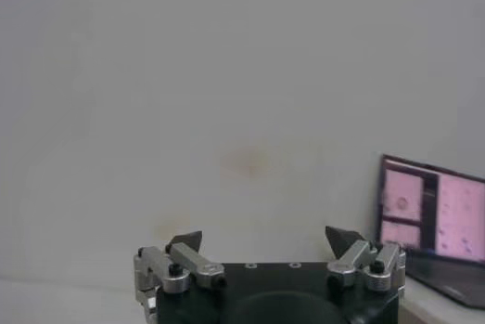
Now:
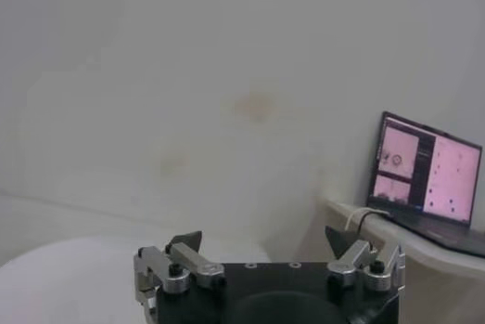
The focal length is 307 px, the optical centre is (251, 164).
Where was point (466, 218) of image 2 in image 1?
[484, 258]
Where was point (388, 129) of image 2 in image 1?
[388, 172]
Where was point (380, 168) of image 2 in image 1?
[385, 213]
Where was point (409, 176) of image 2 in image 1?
[417, 219]
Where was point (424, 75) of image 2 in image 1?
[418, 115]
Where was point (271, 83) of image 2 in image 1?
[264, 137]
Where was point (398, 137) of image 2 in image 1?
[400, 180]
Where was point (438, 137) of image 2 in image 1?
[441, 175]
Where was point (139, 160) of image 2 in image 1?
[135, 227]
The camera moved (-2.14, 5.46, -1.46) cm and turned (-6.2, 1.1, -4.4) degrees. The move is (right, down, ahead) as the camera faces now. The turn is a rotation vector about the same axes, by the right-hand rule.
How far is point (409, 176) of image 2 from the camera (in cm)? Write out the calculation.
Match in image 1: (417, 219)
Lens distortion: small
Corrected for the turn = (417, 219) rotated by (6.2, -1.1, 4.4) degrees = (404, 197)
Disparity in y = 197 - 176 = 21 px
Pixels from centre = 197 - 164 = 33 px
Depth = (focal length × move down - pixels from centre × move ahead) / disparity = (307 × 5.46 - 33 × (-1.46)) / 21 = (1676.22 - (-48.18)) / 21 = 1724.4 / 21 = 82.1 cm
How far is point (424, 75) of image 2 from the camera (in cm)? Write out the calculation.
Match in image 1: (418, 115)
Lens distortion: small
Corrected for the turn = (418, 115) rotated by (6.2, -1.1, 4.4) degrees = (418, 94)
Disparity in y = 94 - 75 = 19 px
Pixels from centre = 94 - 164 = -70 px
Depth = (focal length × move down - pixels from centre × move ahead) / disparity = (307 × 5.46 - (-70) × (-1.46)) / 19 = (1676.22 - 102.2) / 19 = 1574.02 / 19 = 82.8 cm
